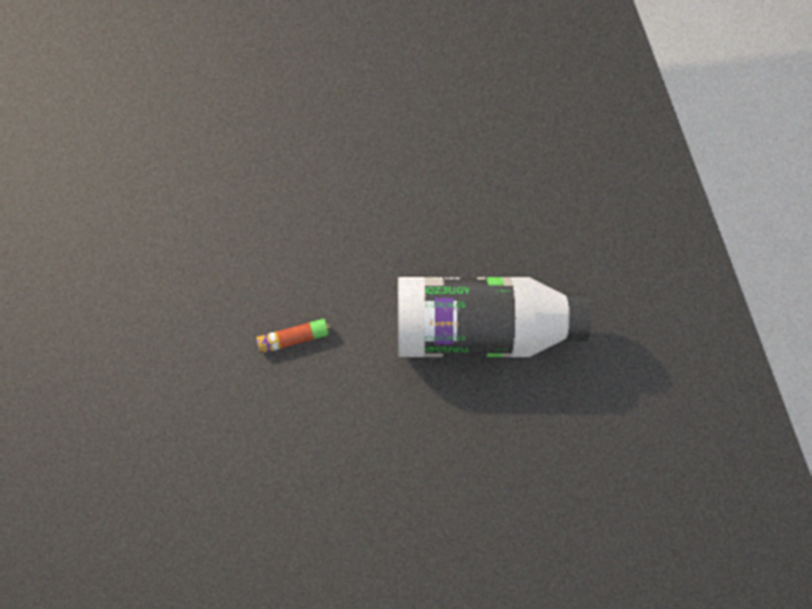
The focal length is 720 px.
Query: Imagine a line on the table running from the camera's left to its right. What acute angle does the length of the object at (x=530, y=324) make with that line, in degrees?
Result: 0
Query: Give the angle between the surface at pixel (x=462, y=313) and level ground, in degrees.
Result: 19
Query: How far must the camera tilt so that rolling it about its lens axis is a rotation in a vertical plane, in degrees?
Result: 65
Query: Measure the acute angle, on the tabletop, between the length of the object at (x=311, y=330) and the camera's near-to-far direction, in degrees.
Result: 73
